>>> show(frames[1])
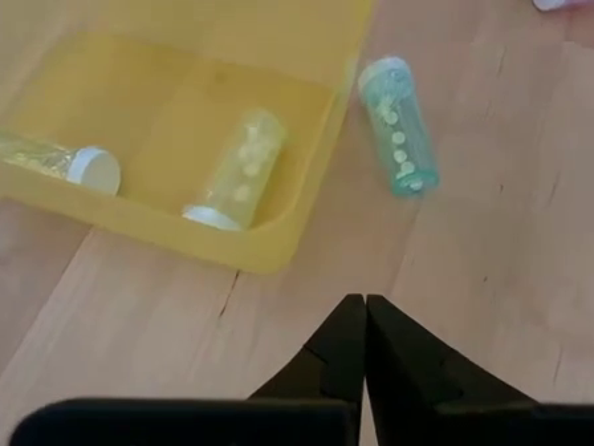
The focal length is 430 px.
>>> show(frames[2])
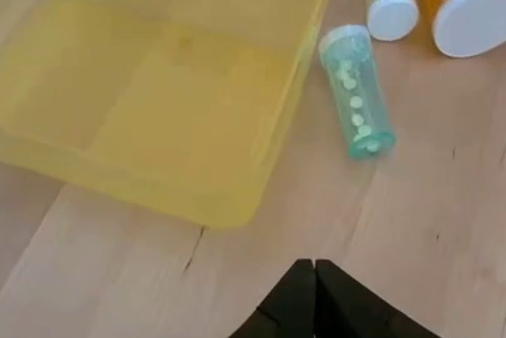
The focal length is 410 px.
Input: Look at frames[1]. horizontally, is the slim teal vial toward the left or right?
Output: Right.
